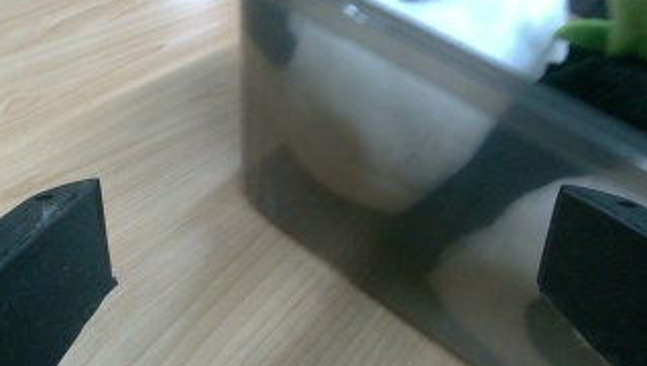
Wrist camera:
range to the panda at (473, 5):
6.1 in
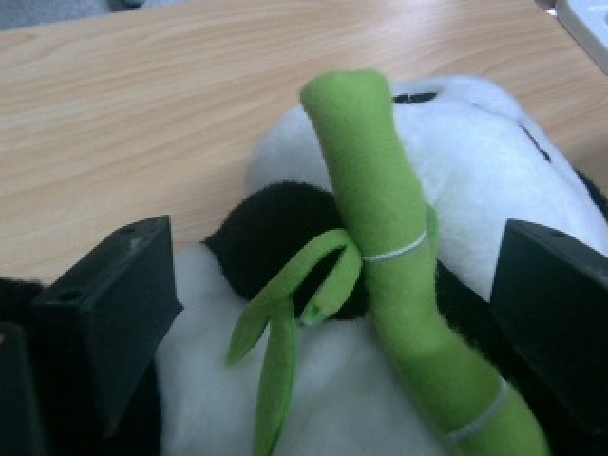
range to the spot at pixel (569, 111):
12.1 in
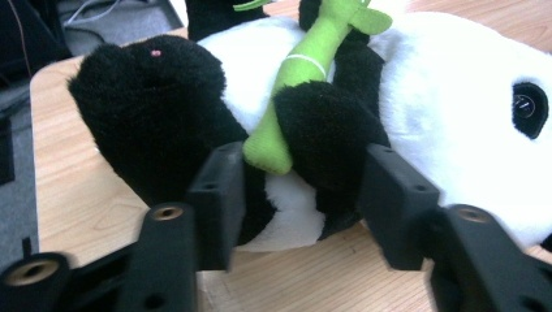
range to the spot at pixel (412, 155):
4.4 in
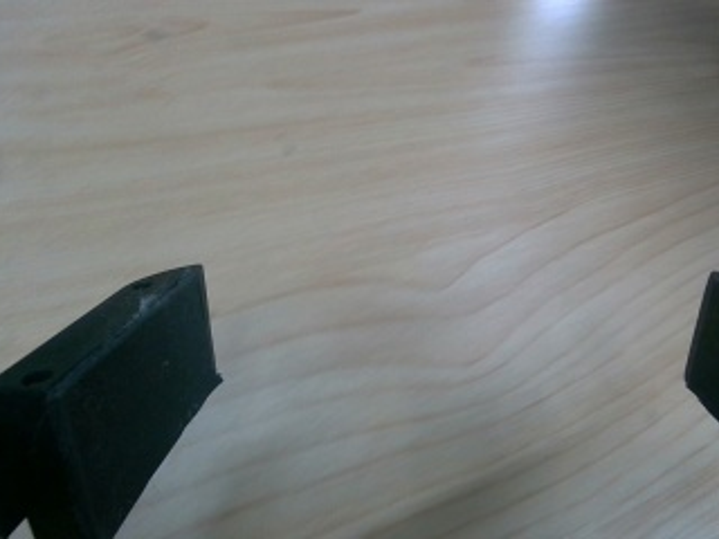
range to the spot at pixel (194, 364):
3.3 in
